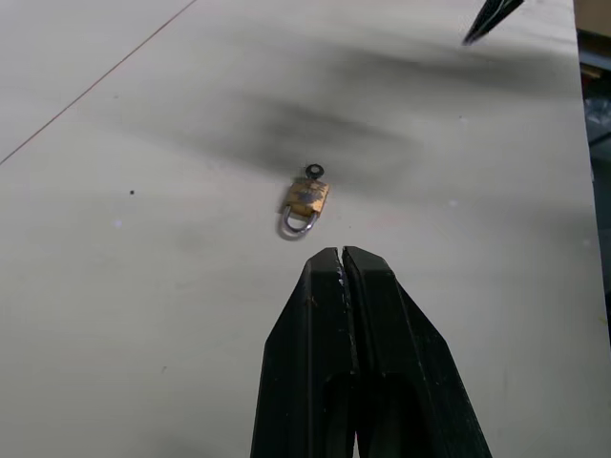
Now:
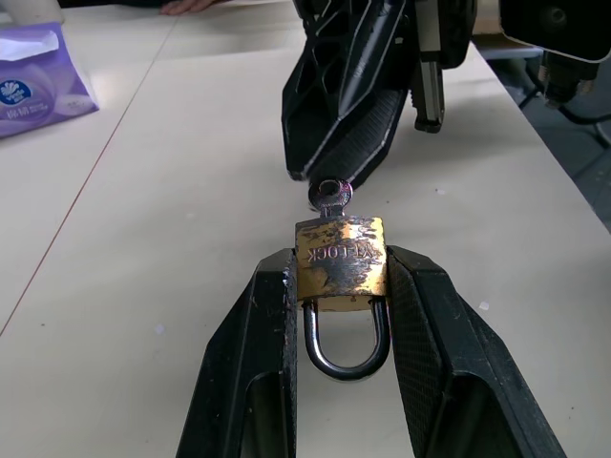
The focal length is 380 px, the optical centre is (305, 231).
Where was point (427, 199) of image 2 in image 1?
[449, 121]
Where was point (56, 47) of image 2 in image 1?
out of view
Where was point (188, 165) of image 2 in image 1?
[264, 30]
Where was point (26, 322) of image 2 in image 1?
[103, 93]
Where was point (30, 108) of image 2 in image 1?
out of view
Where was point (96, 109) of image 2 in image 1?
out of view
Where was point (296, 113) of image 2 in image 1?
moved
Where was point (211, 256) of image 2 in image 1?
[255, 98]
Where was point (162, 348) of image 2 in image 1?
[194, 142]
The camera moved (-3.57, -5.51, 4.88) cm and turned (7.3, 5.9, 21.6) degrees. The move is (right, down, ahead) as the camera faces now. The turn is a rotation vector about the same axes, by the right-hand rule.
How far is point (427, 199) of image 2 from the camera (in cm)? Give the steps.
Match in image 1: (449, 121)
Lens distortion: small
With the camera's turn undone = (449, 121) rotated by (-7.3, -5.9, -21.6) degrees = (364, 138)
Shift in x = 364 − 427 = -63 px
Pixels from centre = 364 − 305 = 59 px
Depth = (focal length × move right − pixels from centre × move ahead) / shift = (380 × (-3.57) − 59 × 4.88) / (-63) = (-1356.6 − 287.92) / (-63) = -1644.52 / (-63) = 26.1 cm
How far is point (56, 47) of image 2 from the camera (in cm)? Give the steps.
Match in image 1: out of view, so can't triangulate
Estimated depth ≈ 34.1 cm
